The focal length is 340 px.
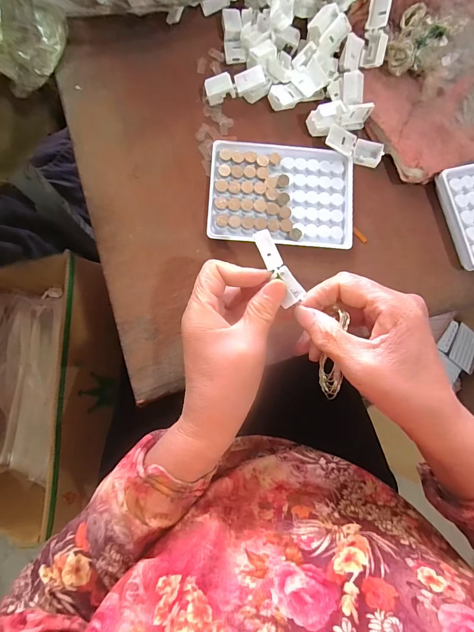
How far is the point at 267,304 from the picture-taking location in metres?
0.228

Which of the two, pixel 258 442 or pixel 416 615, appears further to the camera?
pixel 258 442

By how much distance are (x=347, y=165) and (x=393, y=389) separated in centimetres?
22.0

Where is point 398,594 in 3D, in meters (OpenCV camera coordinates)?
(0.088, 0.152, 0.184)

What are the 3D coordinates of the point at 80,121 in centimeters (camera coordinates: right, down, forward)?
(-14.7, -18.3, 31.9)

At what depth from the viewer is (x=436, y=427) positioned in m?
0.201

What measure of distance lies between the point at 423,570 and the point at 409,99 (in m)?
0.384

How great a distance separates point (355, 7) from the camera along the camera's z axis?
12.40 inches

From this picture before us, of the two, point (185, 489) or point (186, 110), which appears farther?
point (186, 110)

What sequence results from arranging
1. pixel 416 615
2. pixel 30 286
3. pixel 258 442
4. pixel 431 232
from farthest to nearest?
pixel 30 286 > pixel 258 442 > pixel 431 232 > pixel 416 615

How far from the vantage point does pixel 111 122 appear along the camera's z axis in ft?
1.056

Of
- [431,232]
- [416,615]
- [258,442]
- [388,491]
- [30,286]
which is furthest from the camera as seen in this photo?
[30,286]

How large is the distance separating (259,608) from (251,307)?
6.57 inches

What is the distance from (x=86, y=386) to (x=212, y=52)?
467mm

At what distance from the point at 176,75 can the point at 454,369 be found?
1037 millimetres

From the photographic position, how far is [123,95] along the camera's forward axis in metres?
0.329

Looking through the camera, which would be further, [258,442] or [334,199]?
[258,442]

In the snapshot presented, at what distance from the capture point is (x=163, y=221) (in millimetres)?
307

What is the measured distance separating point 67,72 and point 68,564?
16.44 inches

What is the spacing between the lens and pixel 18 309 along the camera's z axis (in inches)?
28.16

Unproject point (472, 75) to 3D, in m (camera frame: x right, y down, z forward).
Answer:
(0.226, -0.230, 0.329)

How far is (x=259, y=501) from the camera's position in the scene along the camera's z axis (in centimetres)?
26.0

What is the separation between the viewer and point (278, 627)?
6.54 inches
